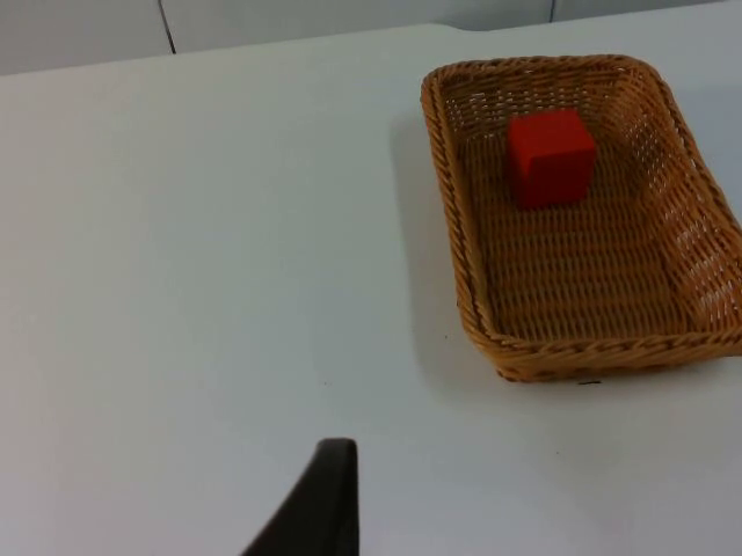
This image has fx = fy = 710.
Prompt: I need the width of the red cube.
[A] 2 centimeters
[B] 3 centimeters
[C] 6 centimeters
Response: C

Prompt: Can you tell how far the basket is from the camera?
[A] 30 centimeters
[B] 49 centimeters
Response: B

